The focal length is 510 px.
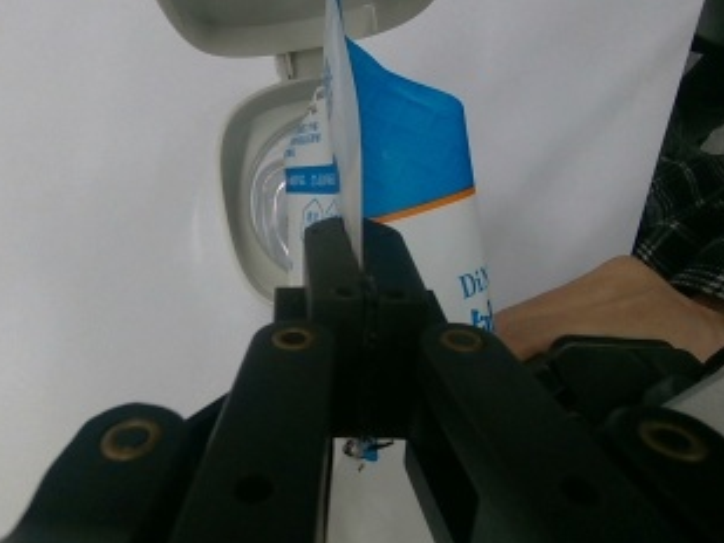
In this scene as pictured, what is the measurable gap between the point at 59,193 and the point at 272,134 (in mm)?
146

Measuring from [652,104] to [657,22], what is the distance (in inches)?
1.71

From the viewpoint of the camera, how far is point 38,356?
0.812 ft

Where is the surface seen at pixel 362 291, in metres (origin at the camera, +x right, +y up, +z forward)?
(0.000, -0.004, 0.090)

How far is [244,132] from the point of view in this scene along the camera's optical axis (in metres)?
0.163

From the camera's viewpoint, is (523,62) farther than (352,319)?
Yes

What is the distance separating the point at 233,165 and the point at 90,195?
13.1 centimetres

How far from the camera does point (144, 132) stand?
252 mm

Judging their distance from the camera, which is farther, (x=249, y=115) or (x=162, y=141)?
(x=162, y=141)

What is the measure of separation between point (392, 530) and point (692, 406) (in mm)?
214

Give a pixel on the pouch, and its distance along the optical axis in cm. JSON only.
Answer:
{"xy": [404, 143], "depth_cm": 13.2}

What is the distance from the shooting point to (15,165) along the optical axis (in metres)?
0.245

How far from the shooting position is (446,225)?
0.141 metres

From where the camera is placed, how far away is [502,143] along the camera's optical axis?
0.276 metres

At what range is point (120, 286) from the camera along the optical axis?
0.252 meters

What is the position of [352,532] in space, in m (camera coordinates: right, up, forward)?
(-0.005, -0.138, 0.268)

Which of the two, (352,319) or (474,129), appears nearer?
(352,319)

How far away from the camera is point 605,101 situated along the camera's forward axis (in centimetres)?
28.2
